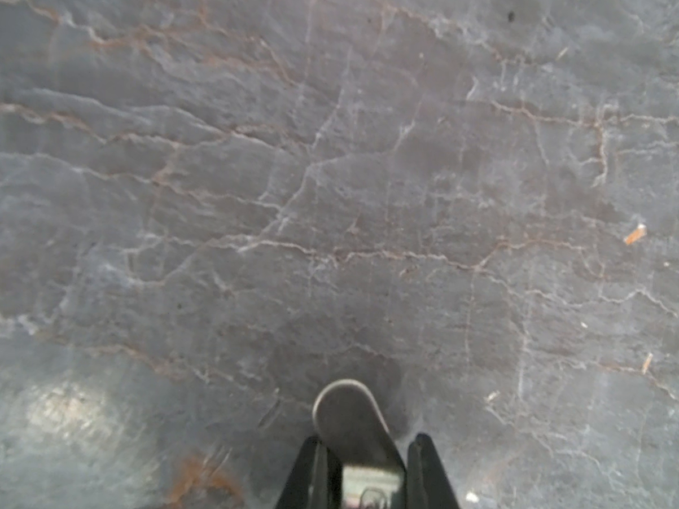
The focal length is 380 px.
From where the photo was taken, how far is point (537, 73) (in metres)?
0.104

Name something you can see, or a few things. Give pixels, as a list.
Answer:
- silver wing nut (351, 415)

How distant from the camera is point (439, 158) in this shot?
0.100 meters

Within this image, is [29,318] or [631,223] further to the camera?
[631,223]

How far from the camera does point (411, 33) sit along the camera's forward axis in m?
0.097

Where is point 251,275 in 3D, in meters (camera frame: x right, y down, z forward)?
(-0.021, 0.005, 0.094)

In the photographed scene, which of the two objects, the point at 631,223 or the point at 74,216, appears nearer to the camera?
the point at 74,216

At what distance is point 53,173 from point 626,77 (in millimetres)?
155

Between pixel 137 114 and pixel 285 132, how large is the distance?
0.108 ft

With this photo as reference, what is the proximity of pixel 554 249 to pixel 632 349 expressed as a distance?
0.141 feet

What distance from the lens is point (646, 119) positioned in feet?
0.364

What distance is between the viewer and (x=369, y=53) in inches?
3.76

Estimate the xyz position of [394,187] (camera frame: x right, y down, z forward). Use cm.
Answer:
(1.5, -1.7, 9.9)

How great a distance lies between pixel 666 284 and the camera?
116 millimetres

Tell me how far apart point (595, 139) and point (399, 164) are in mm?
63

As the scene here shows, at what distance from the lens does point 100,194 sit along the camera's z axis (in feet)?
0.289

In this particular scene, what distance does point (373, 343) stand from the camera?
101 millimetres
